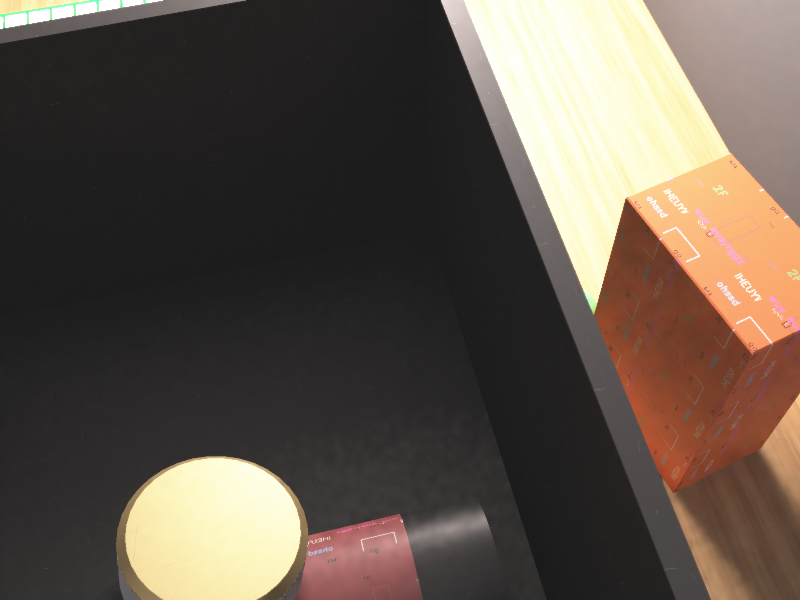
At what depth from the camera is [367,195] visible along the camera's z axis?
60.9 centimetres

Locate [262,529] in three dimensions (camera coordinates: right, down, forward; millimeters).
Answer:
(-62, 104, 427)

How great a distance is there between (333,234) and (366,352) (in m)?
0.09

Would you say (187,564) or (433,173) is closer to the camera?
(187,564)

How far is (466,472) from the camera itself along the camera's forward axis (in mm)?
557

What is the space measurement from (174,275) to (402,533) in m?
0.26

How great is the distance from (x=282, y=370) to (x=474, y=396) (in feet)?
0.40

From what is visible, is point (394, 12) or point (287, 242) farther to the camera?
point (287, 242)

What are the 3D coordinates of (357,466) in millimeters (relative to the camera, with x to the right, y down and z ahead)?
(-25, 99, 561)

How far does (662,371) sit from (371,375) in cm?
18.4

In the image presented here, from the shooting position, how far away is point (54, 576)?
53.0 cm

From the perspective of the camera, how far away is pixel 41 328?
0.62m

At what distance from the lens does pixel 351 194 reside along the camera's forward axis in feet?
1.99

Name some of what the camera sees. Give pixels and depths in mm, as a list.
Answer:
- box (704, 317): 438 mm

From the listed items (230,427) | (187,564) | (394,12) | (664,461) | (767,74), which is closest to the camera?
(187,564)

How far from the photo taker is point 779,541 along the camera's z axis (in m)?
0.53

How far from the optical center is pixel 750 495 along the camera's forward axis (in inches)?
21.56

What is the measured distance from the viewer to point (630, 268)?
0.49 meters
